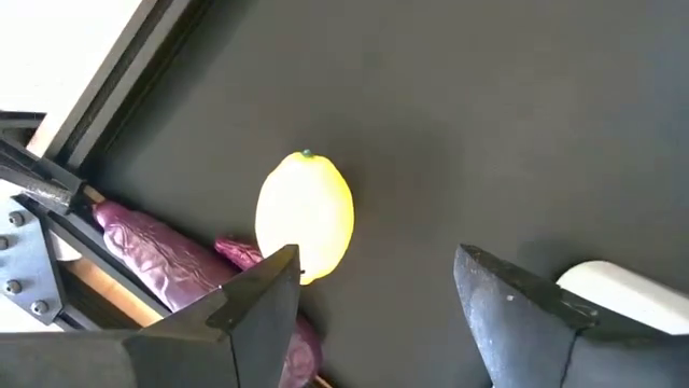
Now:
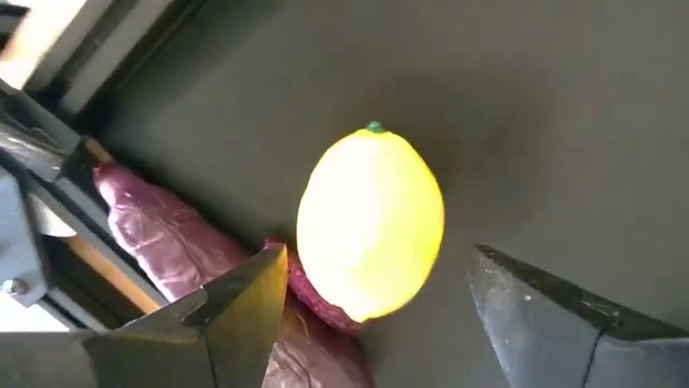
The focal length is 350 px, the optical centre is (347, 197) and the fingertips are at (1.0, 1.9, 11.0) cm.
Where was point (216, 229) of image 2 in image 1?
[181, 234]
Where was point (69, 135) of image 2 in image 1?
[74, 180]
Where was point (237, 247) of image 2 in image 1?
[198, 247]
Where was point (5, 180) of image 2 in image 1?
[32, 221]
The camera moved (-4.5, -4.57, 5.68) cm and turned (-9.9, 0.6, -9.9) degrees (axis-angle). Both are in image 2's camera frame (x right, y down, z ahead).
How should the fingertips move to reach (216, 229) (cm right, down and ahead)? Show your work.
Match in image 1: (181, 234)
Lens distortion: small
With the camera's turn undone = (181, 234) rotated by (9.9, -0.6, 9.9) degrees = (177, 144)
Parallax in y = 144 - 229 = -85 px
Pixels from centre = 144 - 197 = -53 px
Depth = (focal length · move down - pixels from centre · move ahead) / parallax = (350 · (-4.57) - (-53) · 5.68) / (-85) = (-1599.5 - (-301.04)) / (-85) = -1298.46 / (-85) = 15.3 cm
Right of the camera = (x - centre x) · depth / focal length = (216 - 347) · 15.3 / 350 = -5.7 cm
Down from the camera = (y - centre y) · depth / focal length = (229 - 197) · 15.3 / 350 = 1.4 cm
From the fingertips = (right, down, depth) - fingertips = (-5.7, 1.4, 15.3) - (1.0, 1.9, 11.0) = (-6.7, -0.5, 4.3) cm
If I closed now, would that point be between the fingertips? no
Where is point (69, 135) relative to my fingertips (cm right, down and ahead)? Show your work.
Match in image 1: (74, 180)
Lens distortion: small
With the camera's turn undone = (74, 180) rotated by (9.9, -0.6, 9.9) degrees = (71, 68)
Parallax in y = 68 - 135 = -67 px
Pixels from centre = 68 - 197 = -129 px
Depth = (focal length · move down - pixels from centre · move ahead) / parallax = (350 · (-4.57) - (-129) · 5.68) / (-67) = (-1599.5 - (-732.72)) / (-67) = -866.78 / (-67) = 12.9 cm
Right of the camera ≈ -10.4 cm
Down from the camera ≈ -2.3 cm
From the fingertips = (right, down, depth) - fingertips = (-10.4, -2.3, 12.9) - (1.0, 1.9, 11.0) = (-11.4, -4.2, 1.9) cm
If I closed now, would that point be between the fingertips? no
